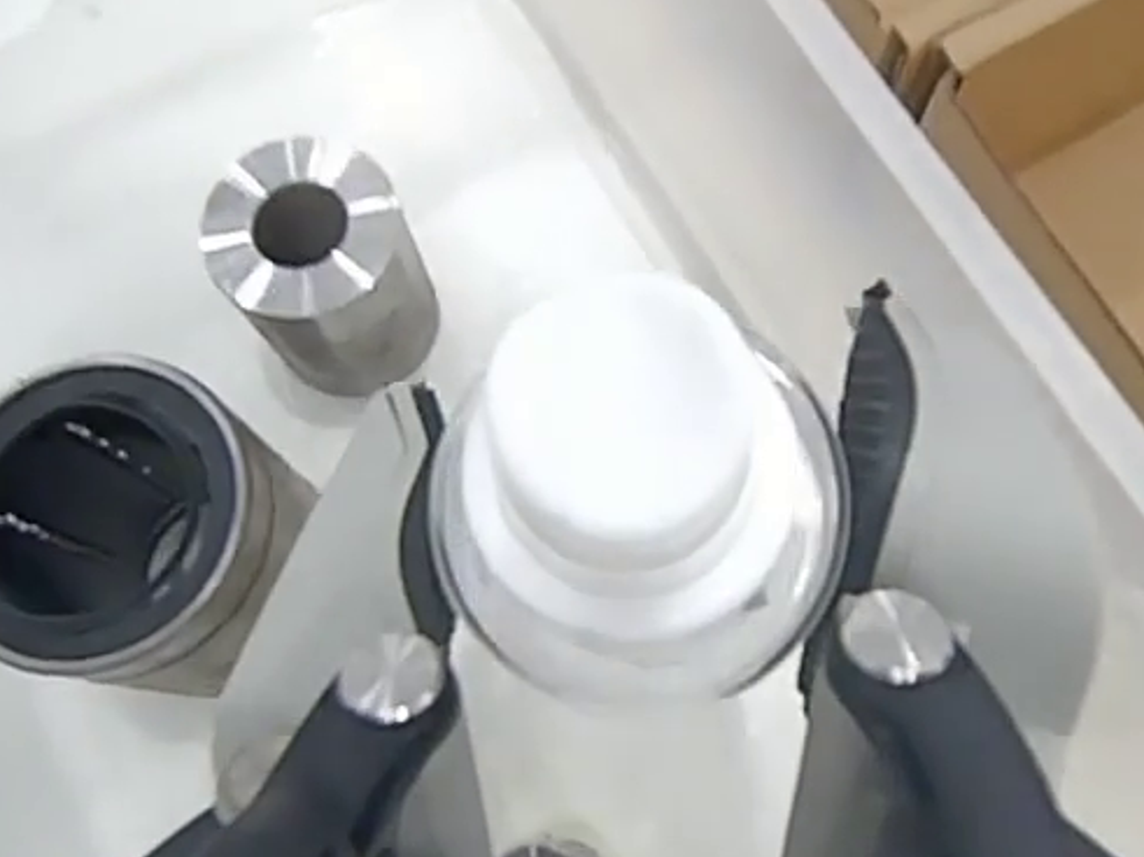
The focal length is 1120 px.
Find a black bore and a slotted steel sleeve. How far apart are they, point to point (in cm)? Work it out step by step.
Black bore: pixel (101, 536), depth ≈ 21.0 cm
Slotted steel sleeve: pixel (313, 257), depth ≈ 21.8 cm
Offset across the image ≈ 6.6 cm
Depth offset = 21.8 - 21.0 = 0.8 cm
Straight-line distance = √(offset across the image² + depth offset²) = √(6.6² + 0.8²) = 6.6 cm
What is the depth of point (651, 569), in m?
0.093
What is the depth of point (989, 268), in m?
0.163
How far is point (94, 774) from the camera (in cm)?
22.5
